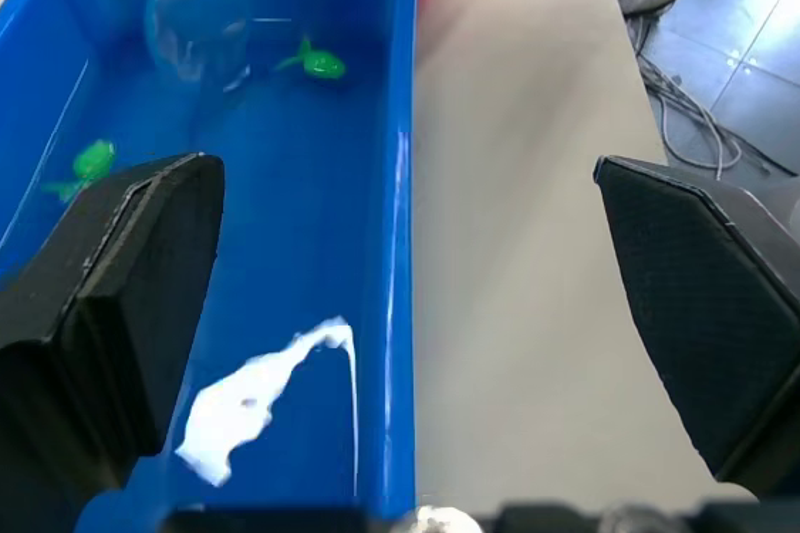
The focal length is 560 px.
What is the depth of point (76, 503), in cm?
6.3
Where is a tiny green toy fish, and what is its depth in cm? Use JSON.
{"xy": [93, 164], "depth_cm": 26.8}
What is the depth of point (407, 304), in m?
0.184
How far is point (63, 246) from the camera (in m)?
0.063
